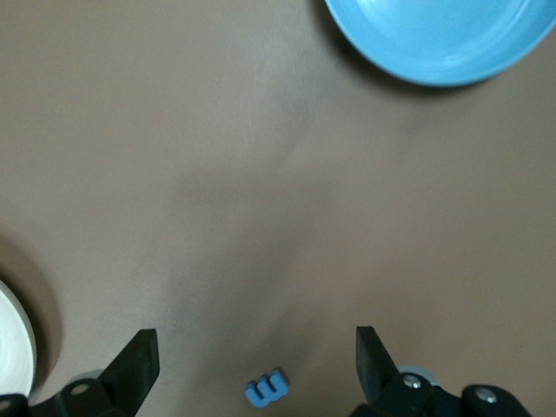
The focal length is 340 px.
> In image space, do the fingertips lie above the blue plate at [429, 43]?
No.
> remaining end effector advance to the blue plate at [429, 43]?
119 mm ahead.
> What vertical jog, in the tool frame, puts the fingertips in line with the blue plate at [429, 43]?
The gripper should go 179 mm up.
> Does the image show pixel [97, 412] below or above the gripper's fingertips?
Pixel [97, 412] appears below the gripper's fingertips in the image.
